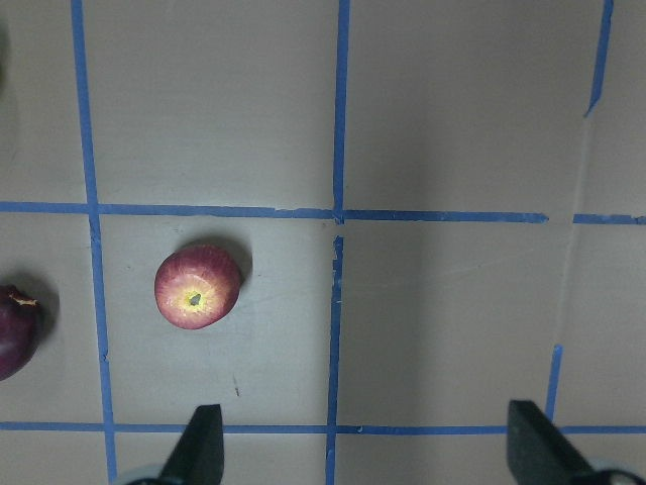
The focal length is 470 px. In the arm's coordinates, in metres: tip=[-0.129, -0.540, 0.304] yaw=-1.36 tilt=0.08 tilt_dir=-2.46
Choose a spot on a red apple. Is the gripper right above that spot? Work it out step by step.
Red apple: pixel (197, 287)
Spot straight below the gripper: (329, 246)
Gap right in the picture ≈ -0.117 m
Gap up in the picture ≈ -0.023 m
Picture right, in the arm's axes = (cos(yaw), sin(yaw)) = (cos(-1.36), sin(-1.36)) = (0.209, -0.978)
Picture up, in the arm's axes = (-sin(yaw), cos(yaw)) = (0.978, 0.209)
Move = gap right × picture right + gap up × picture up = -0.117 × (0.209, -0.978) + (-0.023) × (0.978, 0.209) = (-0.047, 0.110) m
Target = tip + move = (-0.129, -0.540) + (-0.047, 0.110) = (-0.176, -0.430) m
Distance to move = √((-0.047)² + 0.110²) = 0.120 m
Lined up (within 0.02 m)? 0.120 ≥ 0.02, so no
